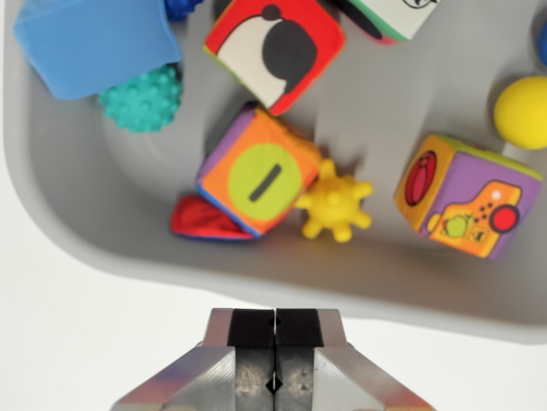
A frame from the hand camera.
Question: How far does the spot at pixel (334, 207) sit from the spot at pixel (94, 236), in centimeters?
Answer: About 19.7 cm, straight-line.

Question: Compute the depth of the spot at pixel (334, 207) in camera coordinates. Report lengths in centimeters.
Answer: I'd say 37.2 cm.

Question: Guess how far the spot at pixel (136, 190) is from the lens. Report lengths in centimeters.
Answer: Close to 41.1 cm.

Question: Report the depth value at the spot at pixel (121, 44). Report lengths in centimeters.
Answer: It's 30.4 cm away.

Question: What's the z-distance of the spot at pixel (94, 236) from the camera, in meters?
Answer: That's 0.343 m.

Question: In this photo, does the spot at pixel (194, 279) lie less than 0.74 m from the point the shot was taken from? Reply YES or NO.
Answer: YES

